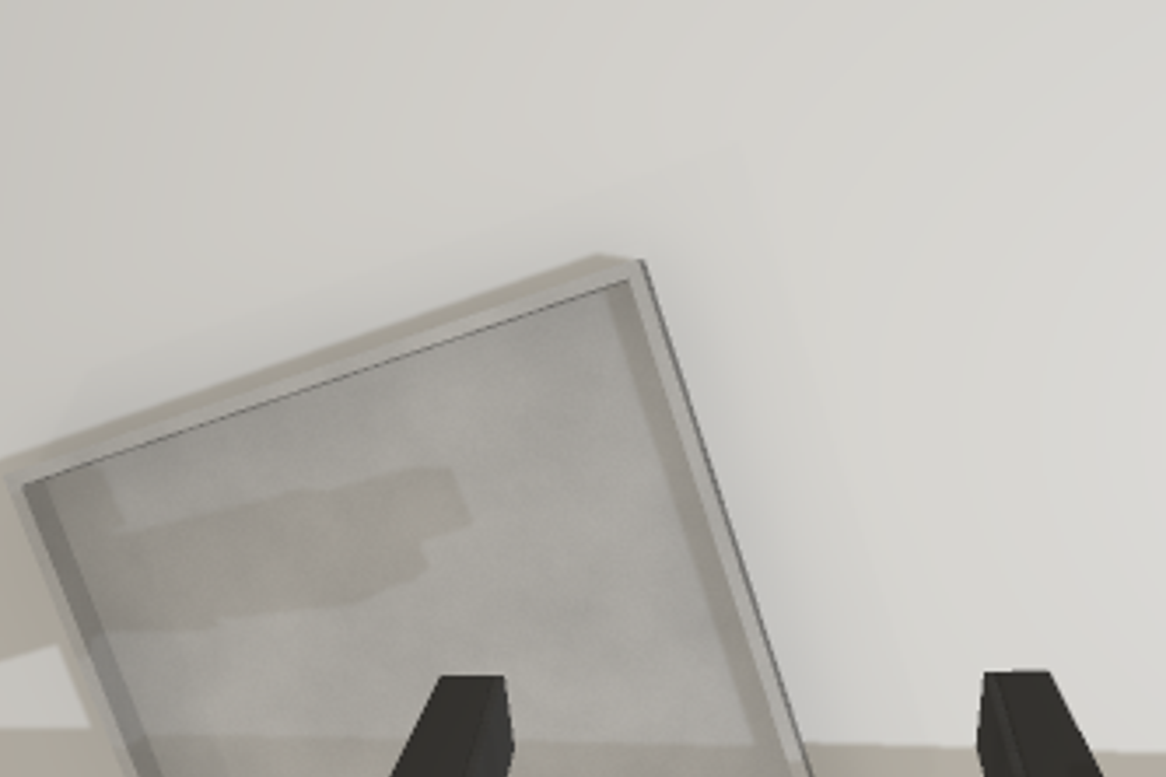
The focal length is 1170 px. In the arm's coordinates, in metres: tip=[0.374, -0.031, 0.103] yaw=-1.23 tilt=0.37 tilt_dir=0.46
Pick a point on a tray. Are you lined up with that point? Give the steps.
Tray: at (414, 558)
Where the gripper would land: (770, 545)
Gap right in the image ≈ -0.090 m
Gap up in the image ≈ -0.003 m
Image right, in the arm's axes = (cos(yaw), sin(yaw)) = (cos(-1.23), sin(-1.23)) = (0.334, -0.942)
Image up, in the arm's axes = (-sin(yaw), cos(yaw)) = (0.942, 0.334)
Move = gap right · image right + gap up · image up = -0.090 · (0.334, -0.942) + (-0.003) · (0.942, 0.334) = (-0.033, 0.084) m
Goal = tip + move = (0.374, -0.031) + (-0.033, 0.084) = (0.341, 0.053) m
Distance to move = √((-0.033)² + 0.084²) = 0.090 m
Lined up (within 0.02 m)? 0.090 ≥ 0.02, so no
